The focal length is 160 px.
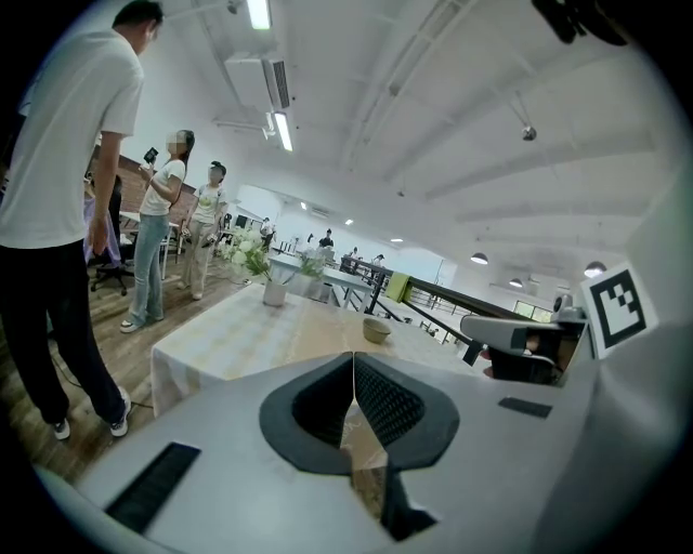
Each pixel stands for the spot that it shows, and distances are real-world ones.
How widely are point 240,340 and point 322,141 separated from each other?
4.238 metres

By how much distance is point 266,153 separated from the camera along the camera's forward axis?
346.7 cm

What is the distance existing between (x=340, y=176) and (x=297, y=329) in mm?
4449

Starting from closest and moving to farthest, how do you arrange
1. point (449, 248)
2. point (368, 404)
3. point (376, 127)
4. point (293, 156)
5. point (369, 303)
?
point (368, 404) → point (369, 303) → point (376, 127) → point (293, 156) → point (449, 248)

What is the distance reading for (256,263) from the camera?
0.511 metres

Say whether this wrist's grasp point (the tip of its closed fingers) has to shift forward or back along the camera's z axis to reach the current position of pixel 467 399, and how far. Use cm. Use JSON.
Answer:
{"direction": "back", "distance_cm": 6.1}

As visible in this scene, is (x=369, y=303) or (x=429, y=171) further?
(x=429, y=171)

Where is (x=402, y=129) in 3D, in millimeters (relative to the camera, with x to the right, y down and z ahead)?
(939, -2623, 2270)

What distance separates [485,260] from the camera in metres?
3.787

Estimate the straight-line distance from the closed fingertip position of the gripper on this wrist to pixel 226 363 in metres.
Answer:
0.298

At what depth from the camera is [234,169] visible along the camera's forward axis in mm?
3079

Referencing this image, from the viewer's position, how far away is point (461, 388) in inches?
2.25

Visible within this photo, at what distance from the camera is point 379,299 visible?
6.646 feet

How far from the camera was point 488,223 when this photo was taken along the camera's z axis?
376.9cm

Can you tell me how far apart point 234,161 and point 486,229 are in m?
7.207

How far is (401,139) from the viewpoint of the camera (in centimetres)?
252.1

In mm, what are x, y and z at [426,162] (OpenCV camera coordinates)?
(1649, -2442, 2937)

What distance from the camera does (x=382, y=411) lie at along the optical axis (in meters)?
0.072

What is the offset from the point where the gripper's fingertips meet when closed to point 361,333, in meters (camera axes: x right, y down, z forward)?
(0.036, 0.171, 0.495)

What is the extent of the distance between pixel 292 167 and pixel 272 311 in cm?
451.8

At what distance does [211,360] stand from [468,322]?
1.346ft

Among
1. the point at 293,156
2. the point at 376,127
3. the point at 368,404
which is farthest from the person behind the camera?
the point at 293,156

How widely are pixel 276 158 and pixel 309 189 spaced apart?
1.259 meters

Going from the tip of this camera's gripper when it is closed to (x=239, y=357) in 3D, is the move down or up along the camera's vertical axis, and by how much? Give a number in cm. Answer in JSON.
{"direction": "down", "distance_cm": 11.4}

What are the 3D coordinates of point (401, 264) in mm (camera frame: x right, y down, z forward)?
(1783, -381, 5513)

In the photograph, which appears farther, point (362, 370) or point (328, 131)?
point (328, 131)

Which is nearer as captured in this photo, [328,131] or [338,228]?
[328,131]
